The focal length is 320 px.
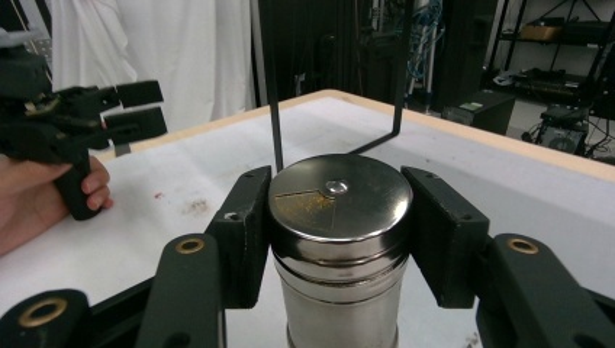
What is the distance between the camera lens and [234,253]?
0.07 meters

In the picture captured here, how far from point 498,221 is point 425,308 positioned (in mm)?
124

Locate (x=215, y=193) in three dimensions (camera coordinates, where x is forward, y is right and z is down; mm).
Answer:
(331, -97, 22)

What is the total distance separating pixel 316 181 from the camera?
0.08m

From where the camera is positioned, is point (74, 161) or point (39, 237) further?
point (39, 237)

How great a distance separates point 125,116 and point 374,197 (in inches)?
8.83

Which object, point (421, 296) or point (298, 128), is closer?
point (421, 296)

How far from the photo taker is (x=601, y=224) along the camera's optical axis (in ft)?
0.88

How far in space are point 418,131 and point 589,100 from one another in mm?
2521

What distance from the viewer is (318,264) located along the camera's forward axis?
0.07m

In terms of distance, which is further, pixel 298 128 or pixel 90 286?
pixel 298 128

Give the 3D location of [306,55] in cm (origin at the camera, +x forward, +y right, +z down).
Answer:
(205.0, -0.4, -76.3)

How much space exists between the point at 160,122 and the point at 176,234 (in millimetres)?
98

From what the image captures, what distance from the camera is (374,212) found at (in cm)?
7.2

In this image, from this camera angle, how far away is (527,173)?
34.2cm

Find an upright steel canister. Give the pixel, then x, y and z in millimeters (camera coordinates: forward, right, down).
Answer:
[341,239], at (65, 7, 14)

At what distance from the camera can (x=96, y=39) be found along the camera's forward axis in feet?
4.33

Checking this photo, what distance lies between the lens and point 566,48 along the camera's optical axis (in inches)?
97.37
